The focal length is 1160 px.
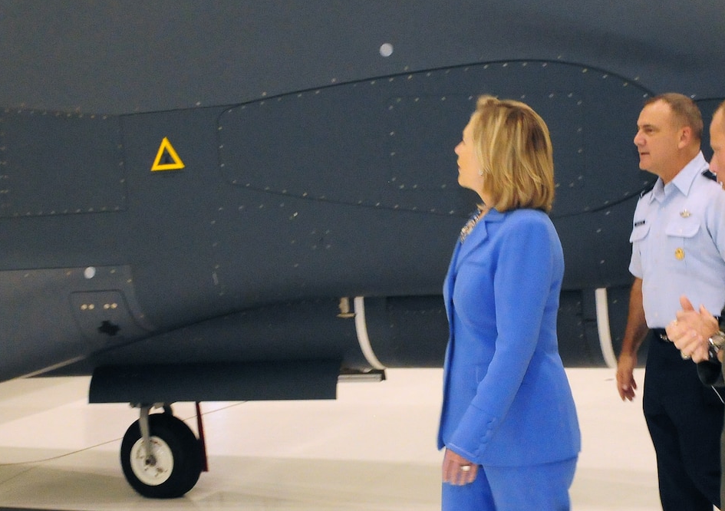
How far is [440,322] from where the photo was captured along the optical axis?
4789 mm

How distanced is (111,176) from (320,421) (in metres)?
3.06

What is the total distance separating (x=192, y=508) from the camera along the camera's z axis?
5.38 metres

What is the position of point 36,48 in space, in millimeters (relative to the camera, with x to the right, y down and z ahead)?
(-1374, -869, 4865)

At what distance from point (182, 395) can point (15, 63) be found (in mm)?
1603

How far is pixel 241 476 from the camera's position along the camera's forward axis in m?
5.99

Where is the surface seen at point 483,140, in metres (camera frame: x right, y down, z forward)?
(0.30, -0.28, 2.87)

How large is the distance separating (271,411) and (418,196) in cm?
377

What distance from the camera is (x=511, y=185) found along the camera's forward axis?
283 cm

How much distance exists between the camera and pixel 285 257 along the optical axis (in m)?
4.63

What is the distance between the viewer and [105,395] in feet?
17.0

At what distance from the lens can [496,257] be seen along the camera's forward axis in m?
2.80

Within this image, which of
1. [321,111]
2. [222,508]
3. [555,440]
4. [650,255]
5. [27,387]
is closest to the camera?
[555,440]

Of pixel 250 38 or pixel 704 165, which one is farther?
pixel 250 38

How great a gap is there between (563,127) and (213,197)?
1.40 meters

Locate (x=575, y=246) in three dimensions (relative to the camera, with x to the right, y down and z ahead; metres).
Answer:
(0.79, -0.03, 4.38)

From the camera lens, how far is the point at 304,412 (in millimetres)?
7784

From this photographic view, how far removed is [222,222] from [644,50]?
1.74 meters

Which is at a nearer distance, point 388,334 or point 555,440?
point 555,440

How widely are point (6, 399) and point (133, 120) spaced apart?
498 centimetres

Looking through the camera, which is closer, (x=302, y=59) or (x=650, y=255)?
(x=650, y=255)

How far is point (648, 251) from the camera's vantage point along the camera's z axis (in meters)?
3.66

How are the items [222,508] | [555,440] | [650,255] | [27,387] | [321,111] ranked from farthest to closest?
1. [27,387]
2. [222,508]
3. [321,111]
4. [650,255]
5. [555,440]
